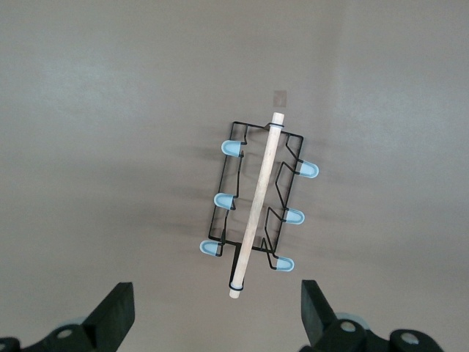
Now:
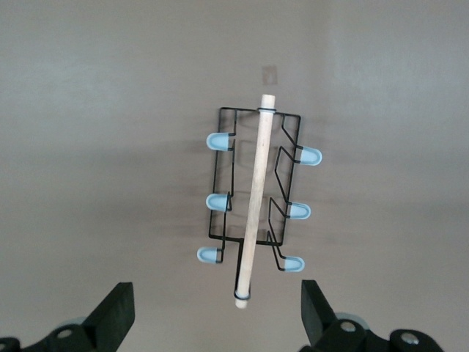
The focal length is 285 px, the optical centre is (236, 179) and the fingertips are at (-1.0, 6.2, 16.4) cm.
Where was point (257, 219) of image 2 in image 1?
[257, 219]
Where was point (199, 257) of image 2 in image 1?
[201, 248]
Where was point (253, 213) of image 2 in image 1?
[255, 212]
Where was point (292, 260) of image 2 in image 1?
[283, 261]
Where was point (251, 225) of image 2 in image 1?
[252, 223]
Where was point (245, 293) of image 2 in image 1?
[239, 284]
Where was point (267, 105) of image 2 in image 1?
[276, 122]
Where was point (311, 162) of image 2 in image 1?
[309, 175]
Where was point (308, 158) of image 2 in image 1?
[306, 170]
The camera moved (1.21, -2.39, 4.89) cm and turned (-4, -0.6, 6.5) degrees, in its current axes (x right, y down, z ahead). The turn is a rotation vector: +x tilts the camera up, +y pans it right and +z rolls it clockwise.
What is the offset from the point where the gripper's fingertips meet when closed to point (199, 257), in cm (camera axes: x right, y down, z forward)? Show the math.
Match in image 1: (201, 248)
Lens distortion: small
Without the rotation = (201, 248) rotated by (4, 0.6, -6.5) degrees = (211, 231)
Disparity in y = 231 − 257 = -26 px
Pixels from centre = 231 − 179 = 52 px
Depth = (focal length × move down − pixels from centre × move ahead) / disparity = (285 × (-2.39) − 52 × 4.89) / (-26) = (-681.15 − 254.28) / (-26) = -935.43 / (-26) = 36.0 cm
Right of the camera = (x − centre x) × depth / focal length = (199 − 236) × 36.0 / 285 = -4.7 cm
Down from the camera = (y − centre y) × depth / focal length = (257 − 179) × 36.0 / 285 = 9.9 cm
From the fingertips = (right, down, depth) − fingertips = (-4.7, 9.9, 36.0) − (-1.0, 6.2, 16.4) = (-3.7, 3.7, 19.6) cm
Between the fingers? no
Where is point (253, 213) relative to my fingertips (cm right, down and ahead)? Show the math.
Match in image 1: (255, 212)
Lens distortion: small
Without the rotation = (255, 212) rotated by (4, 0.6, -6.5) degrees = (260, 190)
Disparity in y = 190 − 213 = -23 px
Pixels from centre = 190 − 179 = 11 px
Depth = (focal length × move down − pixels from centre × move ahead) / disparity = (285 × (-2.39) − 11 × 4.89) / (-23) = (-681.15 − 53.79) / (-23) = -734.94 / (-23) = 32.0 cm
Right of the camera = (x − centre x) × depth / focal length = (253 − 236) × 32.0 / 285 = 1.9 cm
Down from the camera = (y − centre y) × depth / focal length = (213 − 179) × 32.0 / 285 = 3.8 cm
From the fingertips = (right, down, depth) − fingertips = (1.9, 3.8, 32.0) − (-1.0, 6.2, 16.4) = (2.9, -2.4, 15.6) cm
Between the fingers? no
